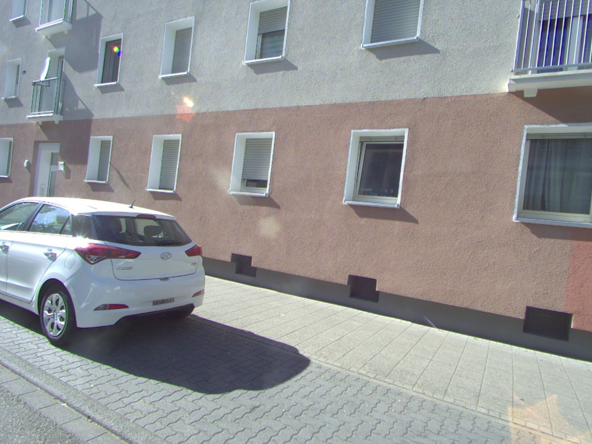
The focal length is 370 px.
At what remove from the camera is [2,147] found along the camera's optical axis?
47.4 feet

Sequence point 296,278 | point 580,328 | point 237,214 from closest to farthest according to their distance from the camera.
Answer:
1. point 580,328
2. point 296,278
3. point 237,214

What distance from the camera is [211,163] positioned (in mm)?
8710

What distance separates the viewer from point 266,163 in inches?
324

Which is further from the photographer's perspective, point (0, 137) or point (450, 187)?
point (0, 137)

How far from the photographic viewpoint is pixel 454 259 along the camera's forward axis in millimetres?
5769

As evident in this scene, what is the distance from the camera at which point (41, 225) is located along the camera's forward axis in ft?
14.3

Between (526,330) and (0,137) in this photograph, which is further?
(0,137)

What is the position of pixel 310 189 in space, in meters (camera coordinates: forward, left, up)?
(7.21, -0.28, 0.61)

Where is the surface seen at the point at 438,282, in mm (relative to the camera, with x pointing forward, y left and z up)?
(5867, -2338, -946)

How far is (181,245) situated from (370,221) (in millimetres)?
3384

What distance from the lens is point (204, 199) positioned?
28.7ft

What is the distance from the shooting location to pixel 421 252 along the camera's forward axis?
6.05m

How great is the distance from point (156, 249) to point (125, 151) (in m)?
7.20

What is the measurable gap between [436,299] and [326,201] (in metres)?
2.62

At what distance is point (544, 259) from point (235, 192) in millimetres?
6117

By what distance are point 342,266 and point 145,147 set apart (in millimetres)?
6409

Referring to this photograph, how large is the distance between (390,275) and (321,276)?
4.43 feet

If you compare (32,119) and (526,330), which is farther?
(32,119)

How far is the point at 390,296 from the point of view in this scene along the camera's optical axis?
6.45m

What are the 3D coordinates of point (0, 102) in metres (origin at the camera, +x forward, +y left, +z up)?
(14.43, 11.15, 4.33)

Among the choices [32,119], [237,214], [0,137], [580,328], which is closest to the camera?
[580,328]

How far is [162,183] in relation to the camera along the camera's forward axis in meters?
10.0
